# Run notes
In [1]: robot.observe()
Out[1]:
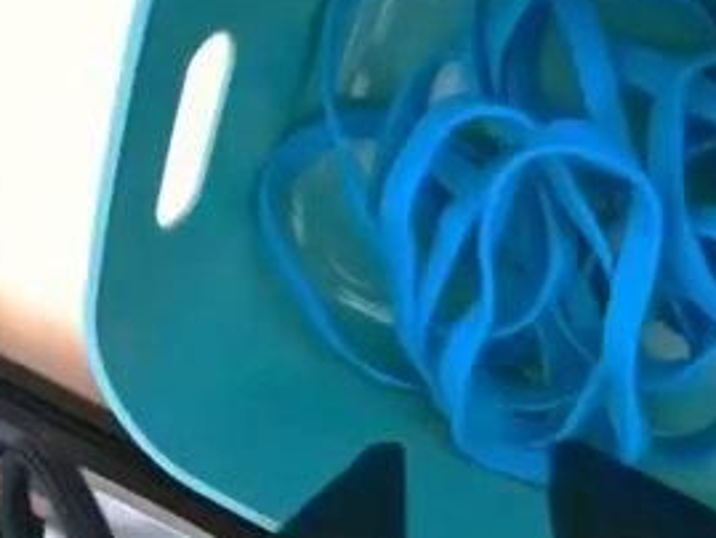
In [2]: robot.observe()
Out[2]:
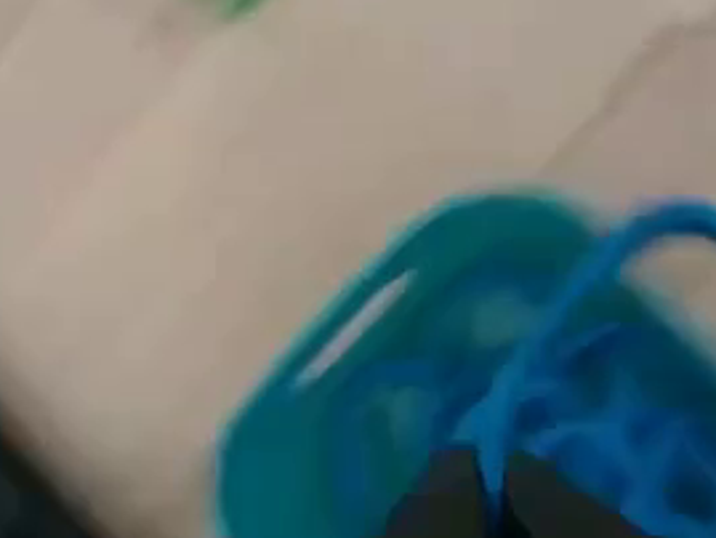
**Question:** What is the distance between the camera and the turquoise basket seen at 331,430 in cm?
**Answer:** 20.9

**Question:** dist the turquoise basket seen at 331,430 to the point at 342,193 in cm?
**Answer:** 6.4

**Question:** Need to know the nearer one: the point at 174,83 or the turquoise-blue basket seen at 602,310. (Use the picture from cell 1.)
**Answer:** point at 174,83

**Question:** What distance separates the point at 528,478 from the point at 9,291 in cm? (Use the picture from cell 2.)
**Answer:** 20.9

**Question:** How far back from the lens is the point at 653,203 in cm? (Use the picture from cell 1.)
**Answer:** 12.9

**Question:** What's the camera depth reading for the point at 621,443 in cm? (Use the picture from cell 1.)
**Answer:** 16.0

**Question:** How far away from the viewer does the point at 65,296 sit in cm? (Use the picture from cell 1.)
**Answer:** 22.0

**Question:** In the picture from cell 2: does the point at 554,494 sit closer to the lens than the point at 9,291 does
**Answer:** Yes.

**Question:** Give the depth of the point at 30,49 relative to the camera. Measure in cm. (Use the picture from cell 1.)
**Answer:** 19.3

